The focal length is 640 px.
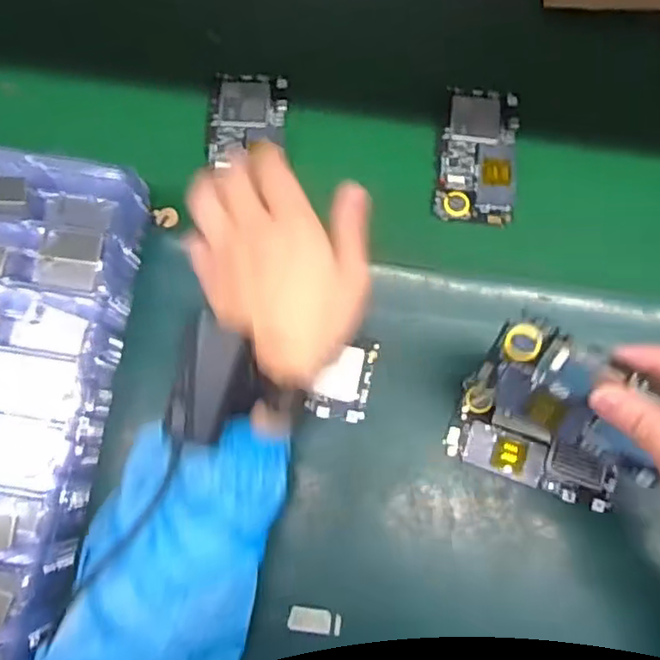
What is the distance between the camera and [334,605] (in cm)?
45.7

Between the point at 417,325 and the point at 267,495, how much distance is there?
0.19 metres

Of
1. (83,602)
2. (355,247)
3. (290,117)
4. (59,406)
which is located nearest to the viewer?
(83,602)

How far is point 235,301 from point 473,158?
27.0 cm

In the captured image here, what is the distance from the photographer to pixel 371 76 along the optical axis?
25.22 inches

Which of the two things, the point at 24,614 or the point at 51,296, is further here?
the point at 51,296

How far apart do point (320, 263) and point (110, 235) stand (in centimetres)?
18.1

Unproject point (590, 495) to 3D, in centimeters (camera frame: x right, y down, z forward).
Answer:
(19.0, 12.0, 46.6)

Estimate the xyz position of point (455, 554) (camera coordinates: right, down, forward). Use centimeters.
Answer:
(9.0, 16.1, 45.9)

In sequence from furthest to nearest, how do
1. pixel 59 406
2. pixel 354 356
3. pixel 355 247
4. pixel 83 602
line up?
pixel 354 356 > pixel 59 406 > pixel 355 247 > pixel 83 602

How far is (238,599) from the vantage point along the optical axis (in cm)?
38.3

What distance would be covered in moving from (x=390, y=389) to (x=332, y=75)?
330 mm

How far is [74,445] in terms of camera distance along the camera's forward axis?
1.431 ft

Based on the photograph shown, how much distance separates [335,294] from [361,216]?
6.4cm

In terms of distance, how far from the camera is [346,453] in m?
0.48

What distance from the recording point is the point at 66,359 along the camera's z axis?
44.9cm

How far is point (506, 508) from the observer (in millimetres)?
471

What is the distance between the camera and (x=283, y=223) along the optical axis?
15.07 inches

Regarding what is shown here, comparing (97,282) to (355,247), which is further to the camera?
(97,282)

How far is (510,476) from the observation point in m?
0.47

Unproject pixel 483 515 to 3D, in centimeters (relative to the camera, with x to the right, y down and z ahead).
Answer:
(11.2, 13.6, 46.8)

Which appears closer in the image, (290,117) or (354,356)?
(354,356)

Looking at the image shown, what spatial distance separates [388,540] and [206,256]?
24.2 centimetres
